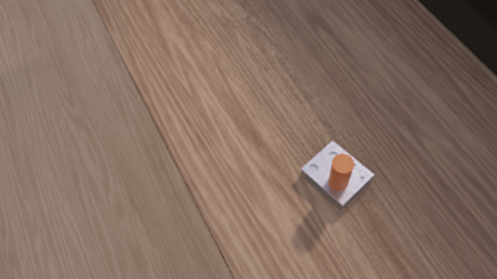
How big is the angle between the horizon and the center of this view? Around 58°
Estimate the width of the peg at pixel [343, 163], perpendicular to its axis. Around 0.04 m
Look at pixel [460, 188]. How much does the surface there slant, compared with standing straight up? Around 90°
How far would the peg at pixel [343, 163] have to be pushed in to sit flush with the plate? Around 0.07 m
